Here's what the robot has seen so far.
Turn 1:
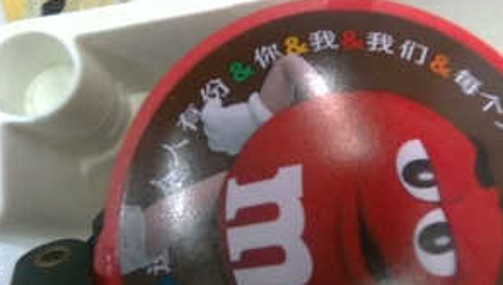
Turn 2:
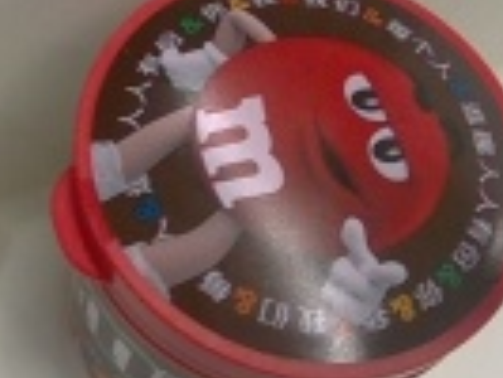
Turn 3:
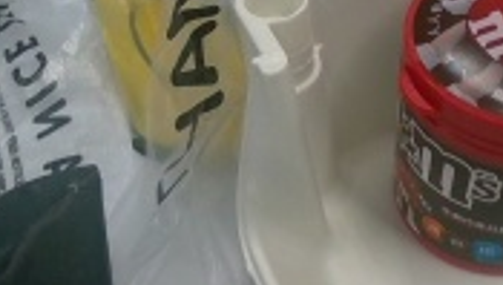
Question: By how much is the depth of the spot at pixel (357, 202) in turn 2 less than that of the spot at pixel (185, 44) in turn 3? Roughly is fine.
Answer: 111 mm

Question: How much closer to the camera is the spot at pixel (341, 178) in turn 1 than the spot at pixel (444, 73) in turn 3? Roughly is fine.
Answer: 102 mm

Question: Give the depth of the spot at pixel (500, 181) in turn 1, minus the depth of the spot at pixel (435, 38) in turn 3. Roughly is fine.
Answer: -109 mm

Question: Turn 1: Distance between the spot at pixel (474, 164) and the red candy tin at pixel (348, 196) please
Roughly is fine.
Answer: approx. 16 mm

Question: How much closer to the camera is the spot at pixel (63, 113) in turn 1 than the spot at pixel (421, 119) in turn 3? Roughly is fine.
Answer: 88 mm

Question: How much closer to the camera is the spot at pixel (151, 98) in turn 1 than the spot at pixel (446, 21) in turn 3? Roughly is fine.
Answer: 105 mm

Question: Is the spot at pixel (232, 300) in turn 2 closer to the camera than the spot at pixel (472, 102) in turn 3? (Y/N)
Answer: Y

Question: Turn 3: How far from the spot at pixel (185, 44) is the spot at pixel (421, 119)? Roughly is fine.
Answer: approx. 97 mm

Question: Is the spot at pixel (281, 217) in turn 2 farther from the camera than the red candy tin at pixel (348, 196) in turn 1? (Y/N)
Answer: Y

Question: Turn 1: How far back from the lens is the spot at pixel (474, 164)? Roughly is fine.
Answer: approx. 43 mm

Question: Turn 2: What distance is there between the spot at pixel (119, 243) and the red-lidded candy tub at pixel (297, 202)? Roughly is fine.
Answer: approx. 23 mm

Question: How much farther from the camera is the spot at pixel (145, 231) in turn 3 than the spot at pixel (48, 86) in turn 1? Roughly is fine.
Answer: 144 mm

